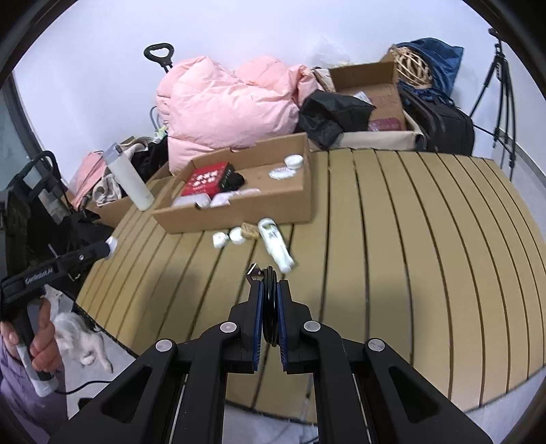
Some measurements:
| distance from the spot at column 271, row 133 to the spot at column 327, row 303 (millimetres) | 415 |
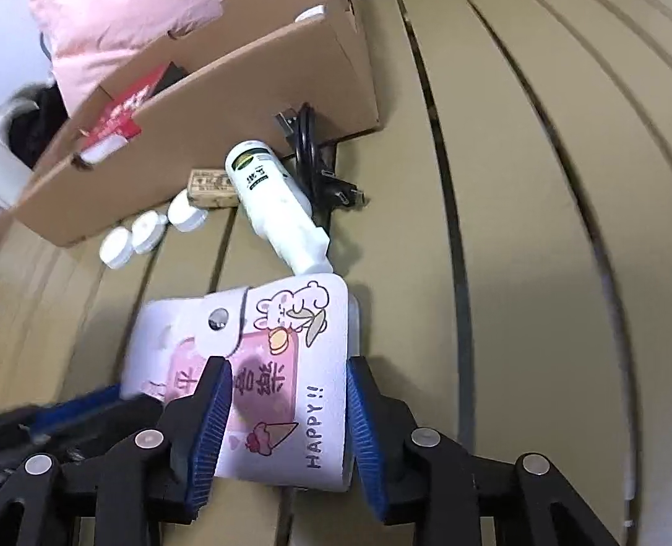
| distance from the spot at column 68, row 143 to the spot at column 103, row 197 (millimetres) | 156 |
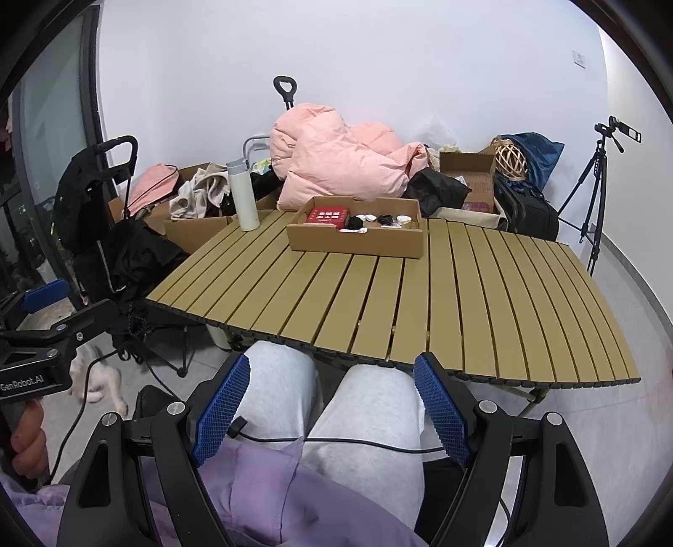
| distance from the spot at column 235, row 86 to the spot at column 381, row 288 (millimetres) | 1384 |
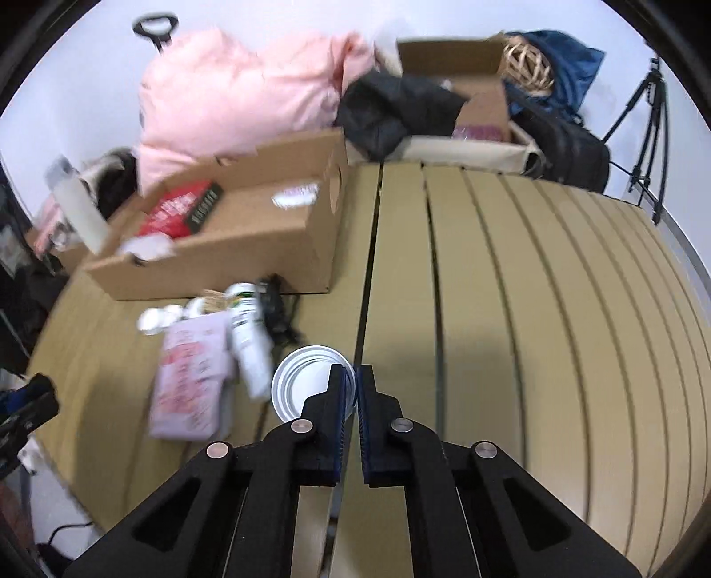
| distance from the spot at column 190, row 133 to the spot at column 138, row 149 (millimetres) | 163 |
